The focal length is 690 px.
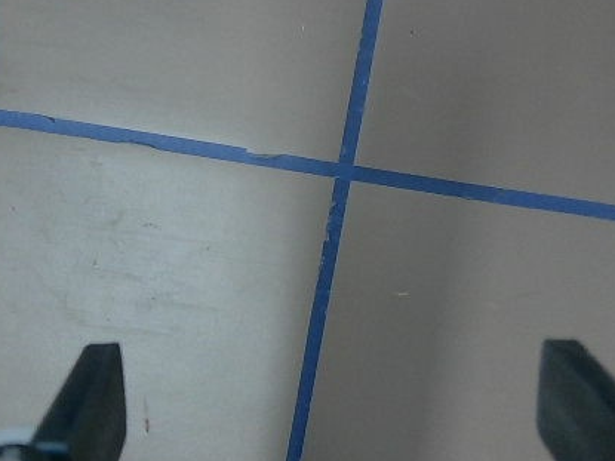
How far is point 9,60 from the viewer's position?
42.2 cm

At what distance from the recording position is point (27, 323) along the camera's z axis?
460 millimetres

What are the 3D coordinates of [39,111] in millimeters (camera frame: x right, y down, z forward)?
(-170, -75, 429)

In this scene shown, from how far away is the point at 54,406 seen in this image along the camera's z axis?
0.384ft

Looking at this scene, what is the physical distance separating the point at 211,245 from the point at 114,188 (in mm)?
72

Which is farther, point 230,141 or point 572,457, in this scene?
point 230,141

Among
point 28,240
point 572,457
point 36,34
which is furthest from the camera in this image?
point 28,240

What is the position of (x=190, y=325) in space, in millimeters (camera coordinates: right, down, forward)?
(-78, 63, 461)

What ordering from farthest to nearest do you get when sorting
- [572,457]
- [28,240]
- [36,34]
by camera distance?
[28,240] > [36,34] > [572,457]

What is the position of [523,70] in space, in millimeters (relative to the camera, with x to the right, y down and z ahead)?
(133, -99, 427)

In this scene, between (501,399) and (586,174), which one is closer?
(586,174)

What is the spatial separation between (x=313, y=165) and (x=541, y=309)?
6.92 inches

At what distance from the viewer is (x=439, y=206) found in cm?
44.5

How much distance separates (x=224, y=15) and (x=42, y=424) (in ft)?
1.137

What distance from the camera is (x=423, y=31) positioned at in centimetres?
42.1

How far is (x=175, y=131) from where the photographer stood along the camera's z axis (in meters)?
0.433

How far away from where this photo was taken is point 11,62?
422 millimetres

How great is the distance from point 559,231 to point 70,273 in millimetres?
317

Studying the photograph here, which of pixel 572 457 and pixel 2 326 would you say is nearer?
pixel 572 457

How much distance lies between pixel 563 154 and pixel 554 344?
12.72 inches

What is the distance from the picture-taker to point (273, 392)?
1.548ft

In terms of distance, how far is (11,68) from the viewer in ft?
1.388
